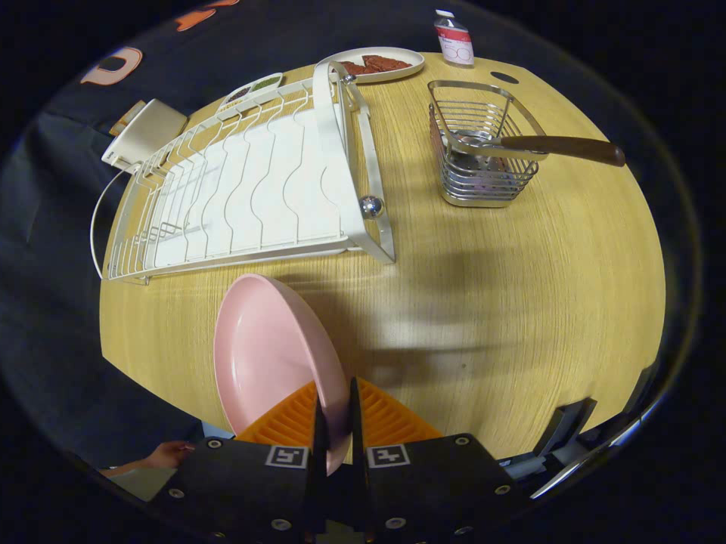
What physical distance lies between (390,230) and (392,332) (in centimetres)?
9.5

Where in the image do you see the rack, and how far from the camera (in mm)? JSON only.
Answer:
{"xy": [245, 181], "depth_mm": 260}

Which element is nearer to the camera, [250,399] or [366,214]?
[366,214]

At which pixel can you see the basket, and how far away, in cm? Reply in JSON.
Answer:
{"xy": [480, 150], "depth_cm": 10.6}

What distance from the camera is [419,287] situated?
191 millimetres

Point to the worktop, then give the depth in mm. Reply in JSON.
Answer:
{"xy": [488, 302], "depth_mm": 176}

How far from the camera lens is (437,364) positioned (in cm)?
17.6

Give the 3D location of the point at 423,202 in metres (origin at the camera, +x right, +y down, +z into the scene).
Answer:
(0.055, -0.070, 0.207)

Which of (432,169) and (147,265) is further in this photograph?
(147,265)

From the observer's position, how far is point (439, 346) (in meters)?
0.18

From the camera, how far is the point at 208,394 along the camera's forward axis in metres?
0.22

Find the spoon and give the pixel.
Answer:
[525, 143]

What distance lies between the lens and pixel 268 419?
85 mm

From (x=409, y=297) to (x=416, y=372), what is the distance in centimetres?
7.0

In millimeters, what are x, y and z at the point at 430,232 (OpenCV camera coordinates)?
(57, -38, 198)

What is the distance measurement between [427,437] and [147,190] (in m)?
0.63

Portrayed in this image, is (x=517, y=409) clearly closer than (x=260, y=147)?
Yes

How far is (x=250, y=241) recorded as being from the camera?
0.24 meters

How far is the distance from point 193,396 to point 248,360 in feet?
0.47

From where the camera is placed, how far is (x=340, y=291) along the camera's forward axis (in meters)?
0.20

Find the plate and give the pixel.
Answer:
(265, 355)

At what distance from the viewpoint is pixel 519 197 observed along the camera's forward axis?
0.601 ft
